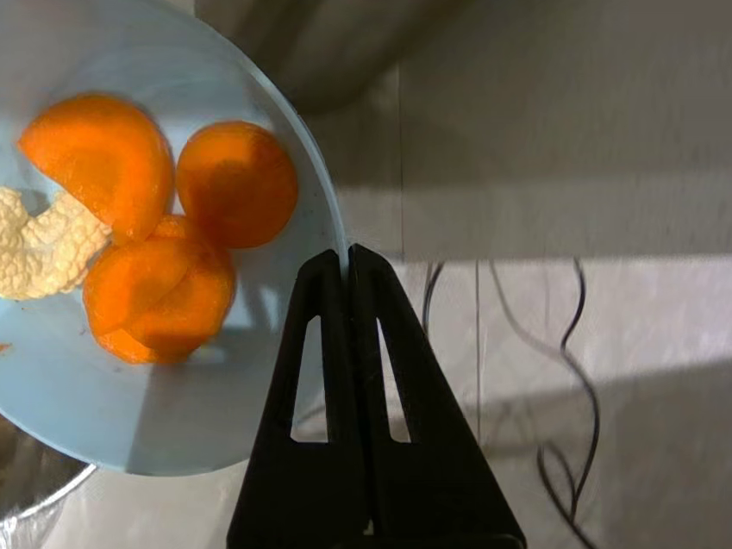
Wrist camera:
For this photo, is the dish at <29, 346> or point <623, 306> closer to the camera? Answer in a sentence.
Pretty sure it's the dish at <29, 346>.
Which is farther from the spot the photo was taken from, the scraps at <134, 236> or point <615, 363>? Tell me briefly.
Probably point <615, 363>.
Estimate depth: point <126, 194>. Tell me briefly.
0.137 meters from the camera.
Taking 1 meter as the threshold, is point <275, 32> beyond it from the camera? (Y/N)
N.
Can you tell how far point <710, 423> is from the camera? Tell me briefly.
Depth: 0.872 meters.
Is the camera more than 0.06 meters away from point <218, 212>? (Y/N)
Y.
